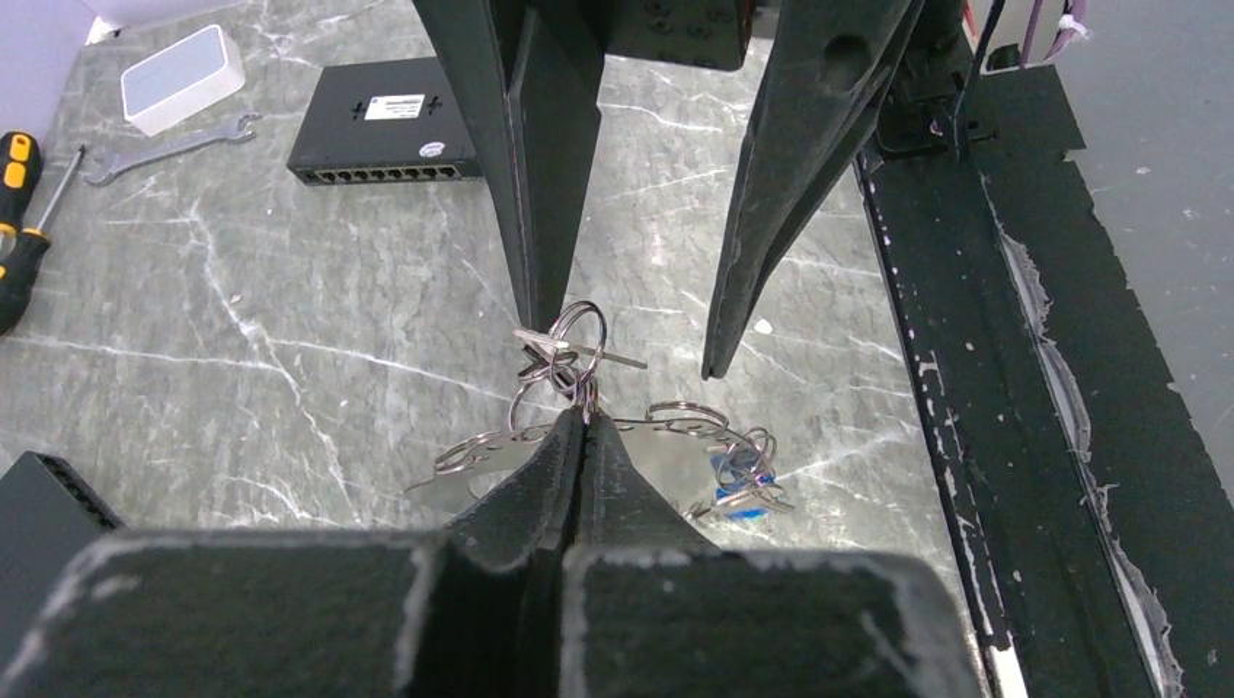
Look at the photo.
Question: How long is it, the white box at (191, 73)? Answer in cm. Reply in plain English.
Answer: Physically, the white box at (191, 73) is about 11.3cm in length.

